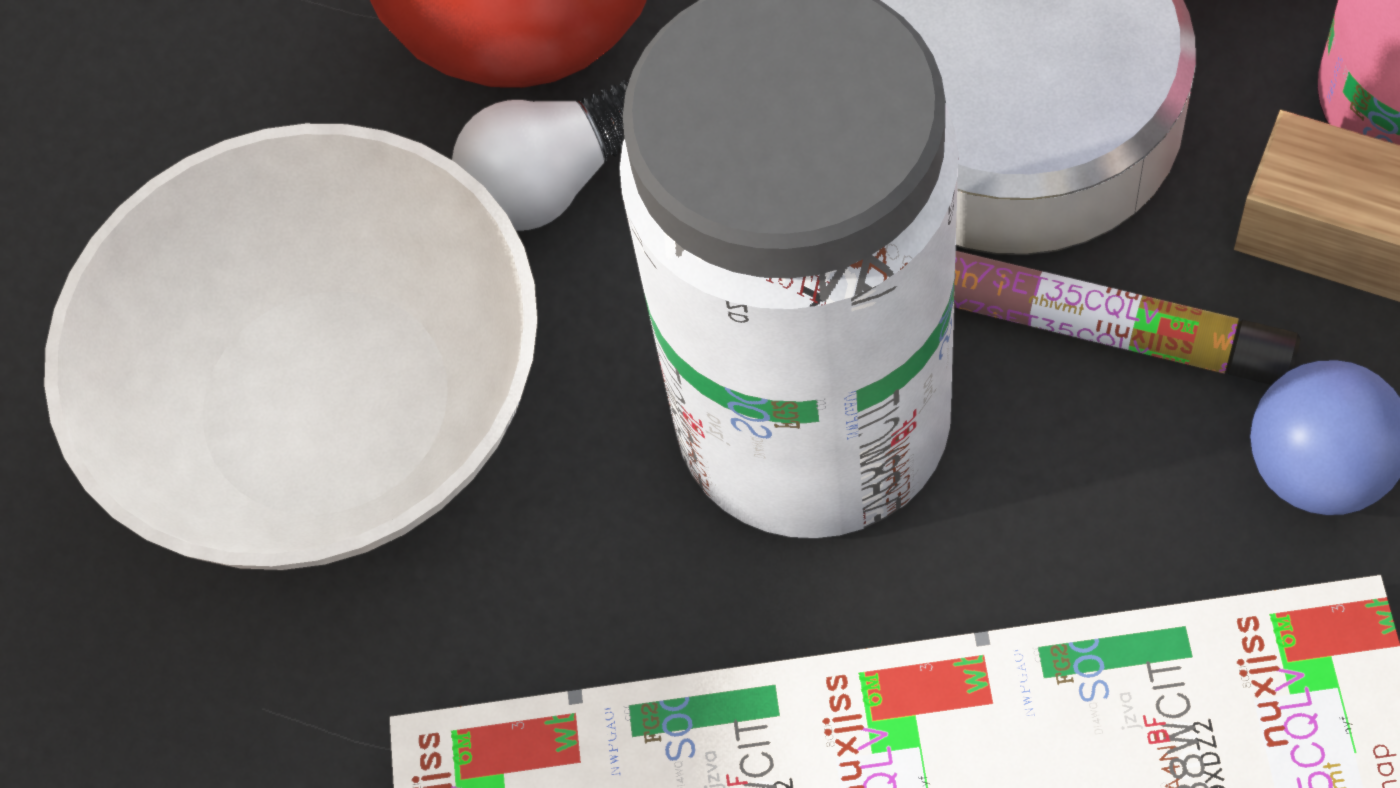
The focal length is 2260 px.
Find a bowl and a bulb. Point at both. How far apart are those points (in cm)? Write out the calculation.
Bowl: at (291, 346), depth: about 56.1 cm
Bulb: at (540, 151), depth: about 55.0 cm
Offset across the image: about 7.8 cm
Depth offset = 56.1 - 55.0 = 1.1 cm
Straight-line distance = sqrt(offset across the image^2 + depth offset^2) = sqrt(7.8^2 + 1.1^2) = 7.9 cm
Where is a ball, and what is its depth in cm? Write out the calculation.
Position in the image: (1328, 437)
Edge pixels: (1325, 361), (1325, 514)
Span in the image = 514 - 361 = 153 px
True span: about 3.4 cm
Distance = focal length * true span / span in the image = 2260 * 3.4 / 153 = 50.2 cm
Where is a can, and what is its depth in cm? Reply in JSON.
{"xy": [1057, 112], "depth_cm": 53.6}
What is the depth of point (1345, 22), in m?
0.53
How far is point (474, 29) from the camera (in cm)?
54.7
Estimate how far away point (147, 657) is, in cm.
53.2
